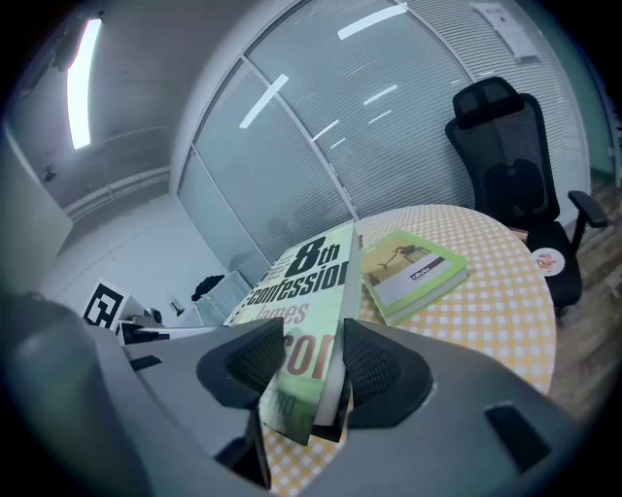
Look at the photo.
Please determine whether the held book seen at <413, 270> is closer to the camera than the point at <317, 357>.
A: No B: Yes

A

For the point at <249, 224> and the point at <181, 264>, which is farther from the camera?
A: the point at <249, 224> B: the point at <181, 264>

B

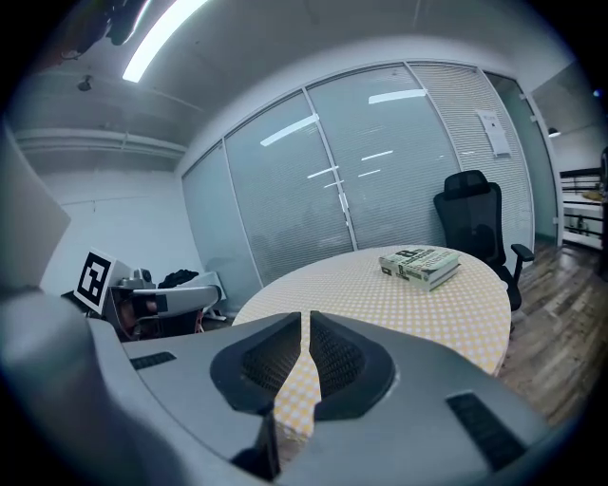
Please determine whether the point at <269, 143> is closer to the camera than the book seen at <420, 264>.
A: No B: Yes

A

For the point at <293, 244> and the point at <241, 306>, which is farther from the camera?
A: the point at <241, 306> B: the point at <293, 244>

A

